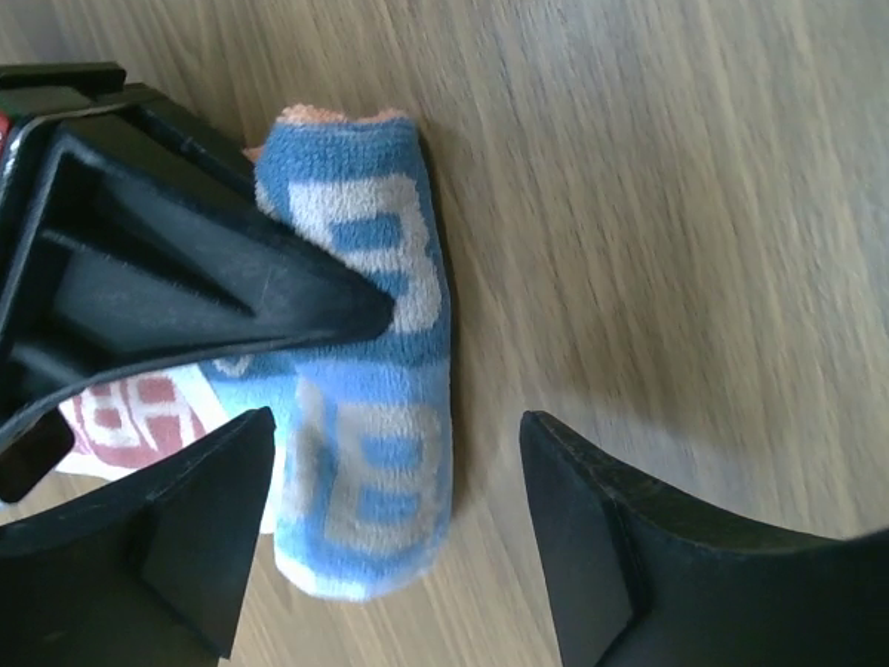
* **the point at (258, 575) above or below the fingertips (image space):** Below.
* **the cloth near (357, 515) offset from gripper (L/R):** 1.1 centimeters left.
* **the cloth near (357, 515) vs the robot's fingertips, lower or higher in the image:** Lower.
